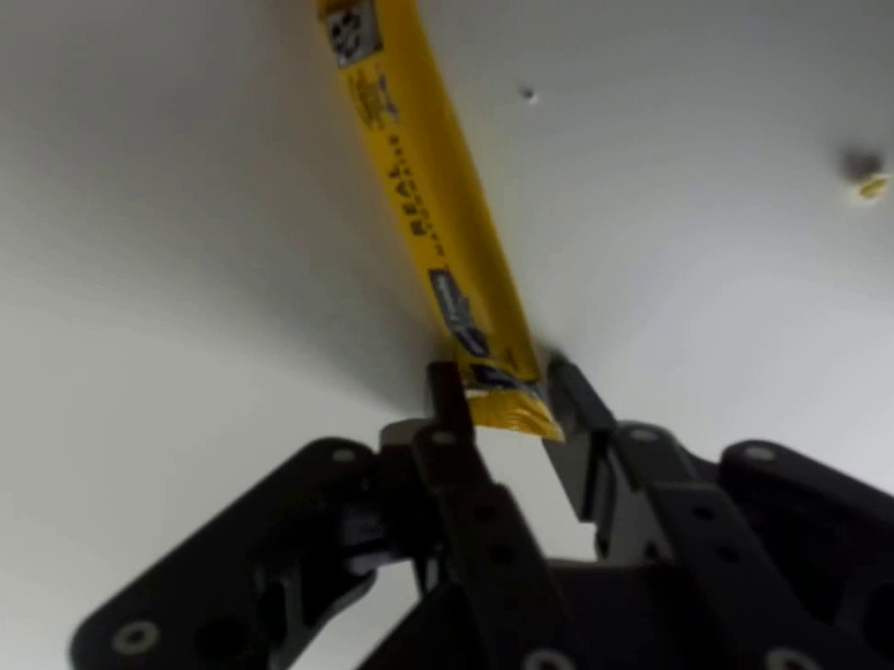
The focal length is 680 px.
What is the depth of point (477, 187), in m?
0.139
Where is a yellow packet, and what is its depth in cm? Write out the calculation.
Position in the image: (440, 204)
Opposite edges: (401, 232), (486, 202)
Size in the image = √((486 - 401)² + (232 - 202)²) = 90 px
True size ≈ 1.9 cm
Distance = focal length · true size / size in the image = 680 · 1.9 / 90 = 14.4 cm
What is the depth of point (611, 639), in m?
0.083
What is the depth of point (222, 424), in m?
0.180
